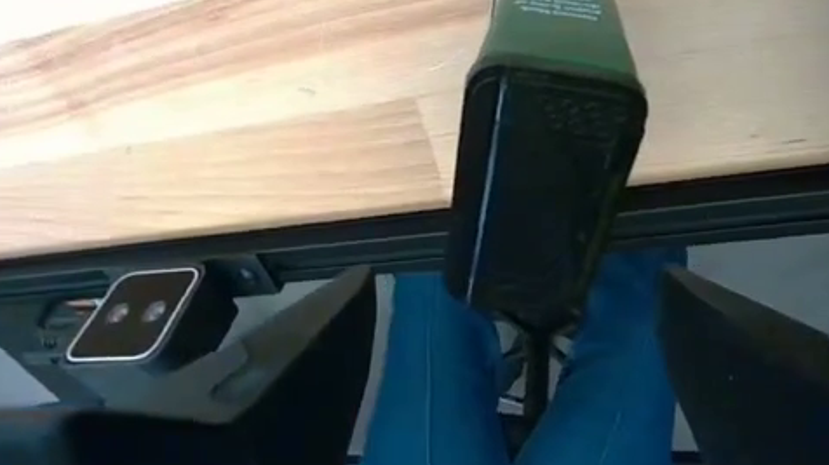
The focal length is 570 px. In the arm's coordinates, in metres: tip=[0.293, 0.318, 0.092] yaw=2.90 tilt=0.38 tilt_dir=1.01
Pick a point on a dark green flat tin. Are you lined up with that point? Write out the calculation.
Dark green flat tin: at (544, 122)
Going straight down, the gripper lands at: (525, 258)
Offset right in the image ~ 0.002 m
Offset up in the image ~ 0.031 m
Image right, in the arm's axes = (cos(yaw), sin(yaw)) = (cos(2.90), sin(2.90)) = (-0.971, 0.239)
Image up, in the arm's axes = (-sin(yaw), cos(yaw)) = (-0.239, -0.971)
Move = offset right * image right + offset up * image up = 0.002 * (-0.971, 0.239) + 0.031 * (-0.239, -0.971) = (-0.009, -0.030) m
Goal = tip + move = (0.293, 0.318) + (-0.009, -0.030) = (0.284, 0.288) m
Length of the move = sqrt((-0.009)**2 + (-0.030)**2) = 0.031 m
Lined up (within 0.02 m)? 0.031 >= 0.02, so no
